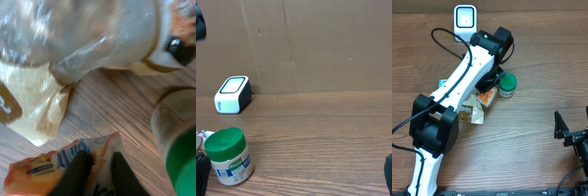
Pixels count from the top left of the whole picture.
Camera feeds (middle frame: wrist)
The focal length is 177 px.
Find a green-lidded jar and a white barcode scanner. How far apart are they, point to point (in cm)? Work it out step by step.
Green-lidded jar: pixel (227, 155), depth ≈ 28.5 cm
White barcode scanner: pixel (232, 94), depth ≈ 56.5 cm
Offset across the image ≈ 14.4 cm
Depth offset = 56.5 - 28.5 = 28.0 cm
Straight-line distance = √(offset across the image² + depth offset²) = √(14.4² + 28.0²) = 31.5 cm
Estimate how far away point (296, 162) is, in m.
0.347
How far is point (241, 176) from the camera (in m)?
0.309
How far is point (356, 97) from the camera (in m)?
0.570
